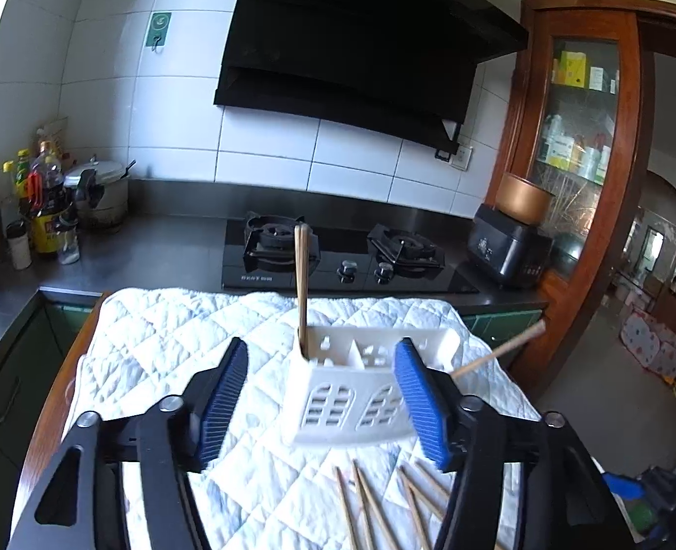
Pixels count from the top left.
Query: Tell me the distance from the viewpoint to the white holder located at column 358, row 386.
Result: 27.4 centimeters
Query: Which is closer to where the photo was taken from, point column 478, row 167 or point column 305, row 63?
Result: point column 305, row 63
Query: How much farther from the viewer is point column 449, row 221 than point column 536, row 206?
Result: 41.1 centimeters
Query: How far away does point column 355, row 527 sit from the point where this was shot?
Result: 23.5 centimeters
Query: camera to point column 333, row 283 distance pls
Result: 74.2 centimeters
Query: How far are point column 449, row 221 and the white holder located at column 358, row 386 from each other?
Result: 115.8 centimeters
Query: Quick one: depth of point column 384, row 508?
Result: 26.0 centimeters
